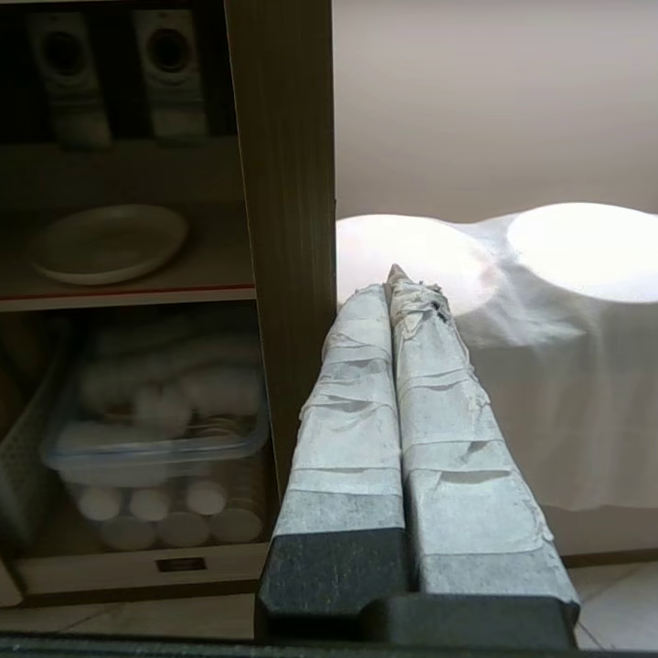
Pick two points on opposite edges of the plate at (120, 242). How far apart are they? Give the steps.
Real size ≈ 19.9 cm
Endpoints: (28, 259), (188, 230)
Apparent size = √((188 − 28)² + (259 − 230)²) = 163 px
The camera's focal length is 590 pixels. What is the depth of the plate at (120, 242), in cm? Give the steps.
Depth = focal length × real size / apparent size = 590 × 19.9 / 163 = 72.0 cm
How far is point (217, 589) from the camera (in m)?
0.916
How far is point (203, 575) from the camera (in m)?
0.867
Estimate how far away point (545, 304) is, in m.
0.694
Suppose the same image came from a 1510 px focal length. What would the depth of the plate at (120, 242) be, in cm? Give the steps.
Depth = focal length × real size / apparent size = 1510 × 19.9 / 163 = 184.3 cm
